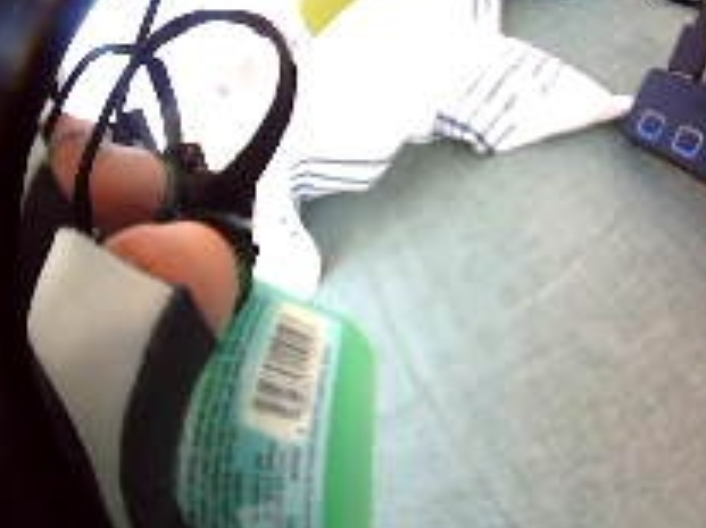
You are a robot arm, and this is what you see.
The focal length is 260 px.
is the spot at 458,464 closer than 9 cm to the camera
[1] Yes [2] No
2

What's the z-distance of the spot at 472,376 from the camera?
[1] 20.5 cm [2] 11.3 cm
2

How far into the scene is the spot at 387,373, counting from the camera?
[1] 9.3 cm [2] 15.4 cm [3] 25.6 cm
2

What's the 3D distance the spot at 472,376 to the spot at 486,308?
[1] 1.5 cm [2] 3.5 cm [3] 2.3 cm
2

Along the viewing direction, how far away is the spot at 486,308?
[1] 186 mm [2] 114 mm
2

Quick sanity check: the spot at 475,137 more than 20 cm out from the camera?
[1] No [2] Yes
1

